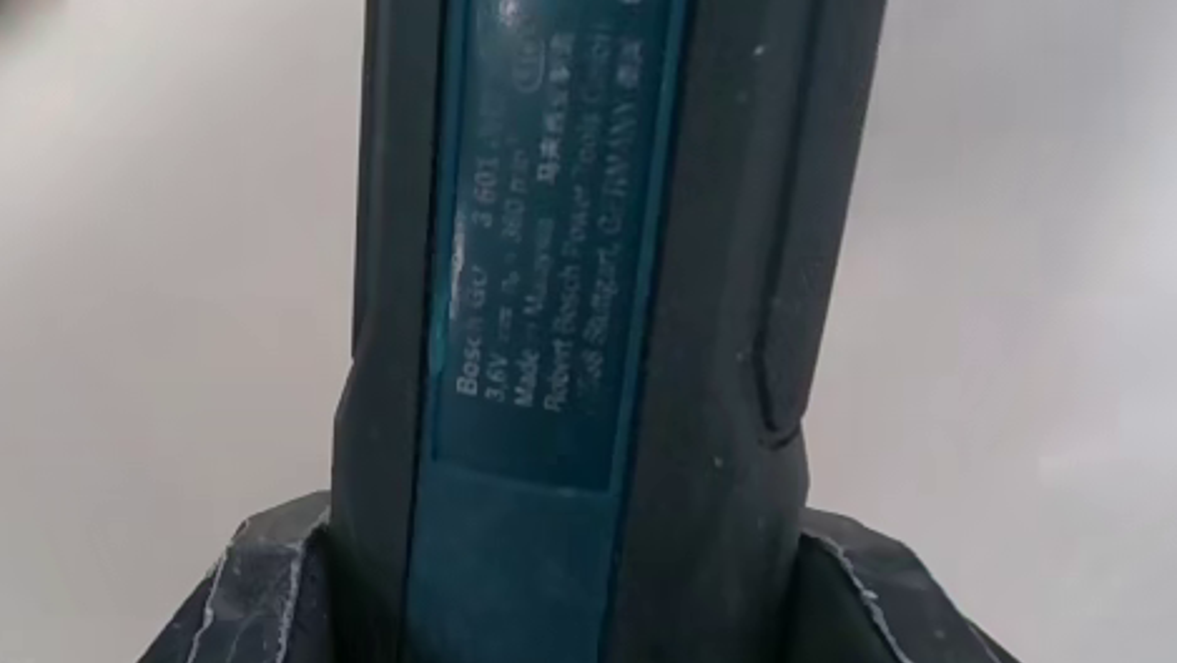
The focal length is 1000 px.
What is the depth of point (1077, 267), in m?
0.120
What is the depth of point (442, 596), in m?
0.071
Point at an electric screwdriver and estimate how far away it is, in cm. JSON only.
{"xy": [623, 8], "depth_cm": 5.9}
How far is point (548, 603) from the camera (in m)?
0.069
